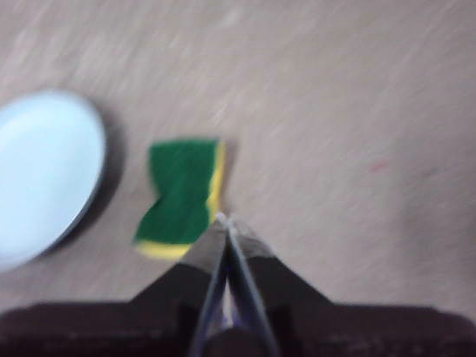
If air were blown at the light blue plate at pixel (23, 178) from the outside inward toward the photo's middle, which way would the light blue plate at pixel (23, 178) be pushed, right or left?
right
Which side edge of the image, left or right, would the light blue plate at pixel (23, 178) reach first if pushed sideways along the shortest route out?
left
